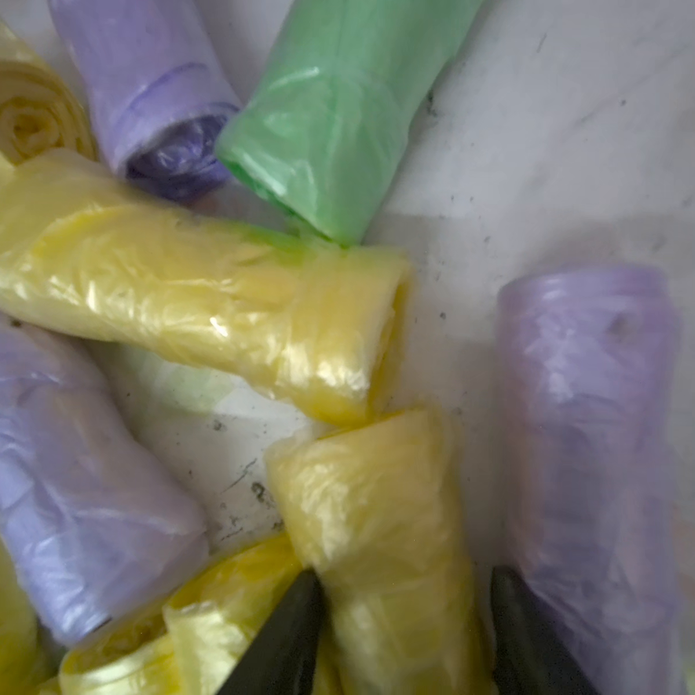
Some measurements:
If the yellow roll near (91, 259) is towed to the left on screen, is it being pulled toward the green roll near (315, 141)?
No
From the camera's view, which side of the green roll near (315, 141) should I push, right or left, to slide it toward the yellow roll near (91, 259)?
Right
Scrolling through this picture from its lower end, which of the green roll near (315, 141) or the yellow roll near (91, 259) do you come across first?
The yellow roll
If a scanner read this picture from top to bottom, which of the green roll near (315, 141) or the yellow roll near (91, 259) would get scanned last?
The yellow roll
